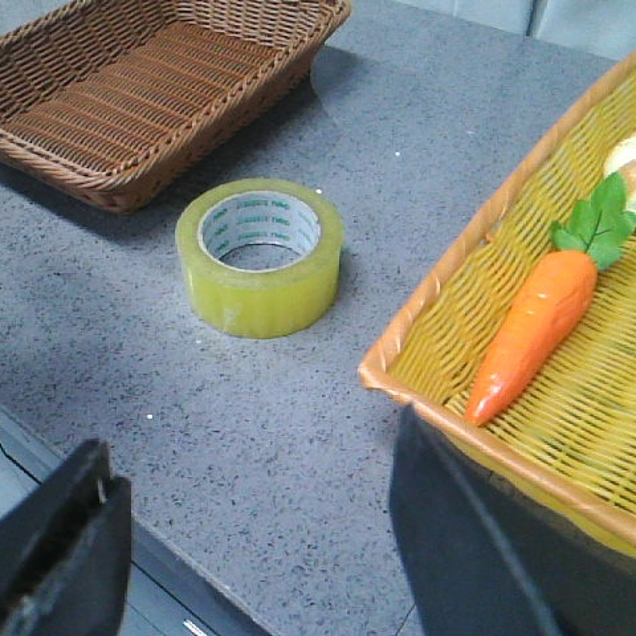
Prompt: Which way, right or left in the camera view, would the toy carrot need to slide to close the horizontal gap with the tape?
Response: left

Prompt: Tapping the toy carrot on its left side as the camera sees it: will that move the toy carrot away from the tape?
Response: yes

